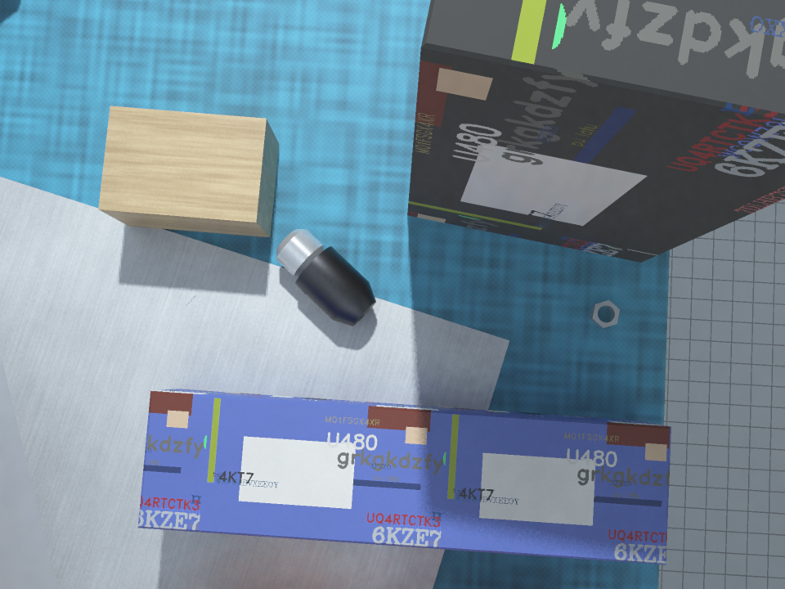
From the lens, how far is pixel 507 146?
8.54 inches

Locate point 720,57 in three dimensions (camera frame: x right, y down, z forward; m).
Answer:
(0.062, -0.045, 0.162)

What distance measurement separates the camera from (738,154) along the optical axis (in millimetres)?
187

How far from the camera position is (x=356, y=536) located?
0.951 ft

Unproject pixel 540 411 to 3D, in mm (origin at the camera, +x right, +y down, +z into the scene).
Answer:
(57, 45, 332)

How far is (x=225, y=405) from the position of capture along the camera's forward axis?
0.965 feet

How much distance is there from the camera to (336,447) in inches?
11.52

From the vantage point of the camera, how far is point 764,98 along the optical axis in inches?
6.36

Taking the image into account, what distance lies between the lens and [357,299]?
1.038ft

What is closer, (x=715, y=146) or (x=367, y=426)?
(x=715, y=146)

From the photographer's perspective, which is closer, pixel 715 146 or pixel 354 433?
pixel 715 146

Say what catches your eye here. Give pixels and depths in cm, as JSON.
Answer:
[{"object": "plug", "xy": [326, 277], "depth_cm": 31.6}, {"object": "nut", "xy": [612, 308], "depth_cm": 33.2}]

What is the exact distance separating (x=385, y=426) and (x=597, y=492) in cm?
7.5

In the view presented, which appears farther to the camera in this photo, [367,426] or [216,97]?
[216,97]

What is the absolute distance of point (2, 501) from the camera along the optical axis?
302 mm

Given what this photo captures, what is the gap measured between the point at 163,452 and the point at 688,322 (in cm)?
102.0

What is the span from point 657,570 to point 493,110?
0.704 ft

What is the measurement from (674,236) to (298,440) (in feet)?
0.47
